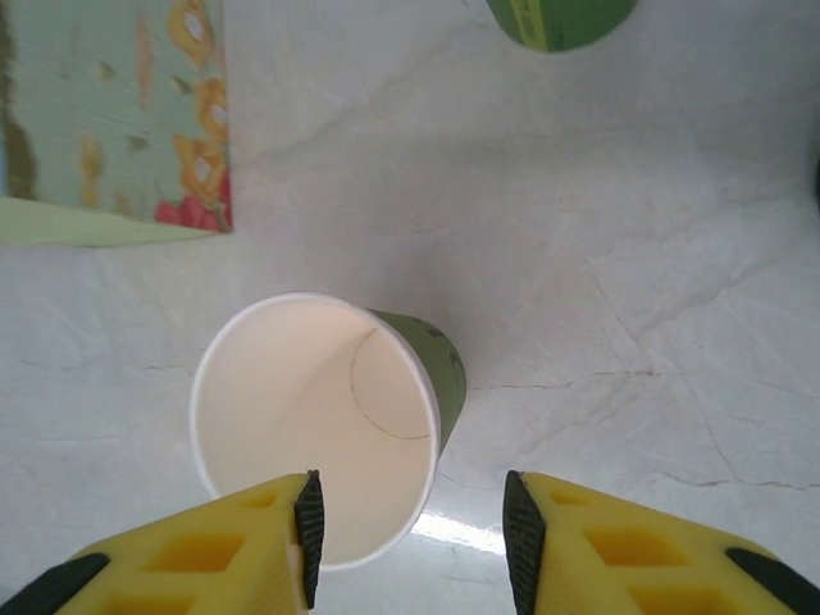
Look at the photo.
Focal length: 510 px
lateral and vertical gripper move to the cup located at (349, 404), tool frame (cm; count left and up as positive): (3.1, -9.1)
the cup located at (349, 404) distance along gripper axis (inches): 5.9
